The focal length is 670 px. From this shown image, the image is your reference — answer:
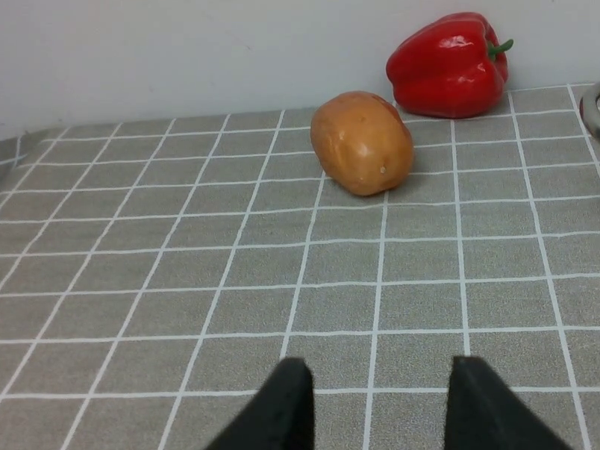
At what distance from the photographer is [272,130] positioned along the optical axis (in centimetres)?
52.8

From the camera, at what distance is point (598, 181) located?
407mm

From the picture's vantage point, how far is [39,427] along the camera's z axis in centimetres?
31.7

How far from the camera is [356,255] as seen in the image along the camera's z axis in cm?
38.5

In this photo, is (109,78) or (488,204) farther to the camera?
(109,78)

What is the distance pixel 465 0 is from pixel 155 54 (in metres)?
0.243

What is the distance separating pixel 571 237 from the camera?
14.46 inches

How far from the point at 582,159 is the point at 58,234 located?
34.3 cm

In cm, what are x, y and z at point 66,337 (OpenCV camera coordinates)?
(-12.1, 5.9, 36.6)

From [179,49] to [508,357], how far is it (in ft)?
1.191

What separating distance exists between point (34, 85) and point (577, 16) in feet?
1.413

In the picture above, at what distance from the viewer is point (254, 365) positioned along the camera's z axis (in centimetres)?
32.8

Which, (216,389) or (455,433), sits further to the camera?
(216,389)

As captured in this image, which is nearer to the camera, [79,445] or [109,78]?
[79,445]

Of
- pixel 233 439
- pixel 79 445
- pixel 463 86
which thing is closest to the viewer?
pixel 233 439

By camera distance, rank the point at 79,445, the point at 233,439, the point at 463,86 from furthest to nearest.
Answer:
the point at 463,86, the point at 79,445, the point at 233,439

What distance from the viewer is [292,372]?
106 millimetres

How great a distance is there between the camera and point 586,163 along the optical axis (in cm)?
42.5

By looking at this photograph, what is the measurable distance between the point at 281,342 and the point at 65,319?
0.124 meters

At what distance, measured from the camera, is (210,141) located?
0.527 m

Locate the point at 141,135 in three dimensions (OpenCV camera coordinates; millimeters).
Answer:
(-125, -71, 553)

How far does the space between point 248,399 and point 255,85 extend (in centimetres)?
31.2

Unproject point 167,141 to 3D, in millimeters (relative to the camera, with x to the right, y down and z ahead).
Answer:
(-102, -65, 537)
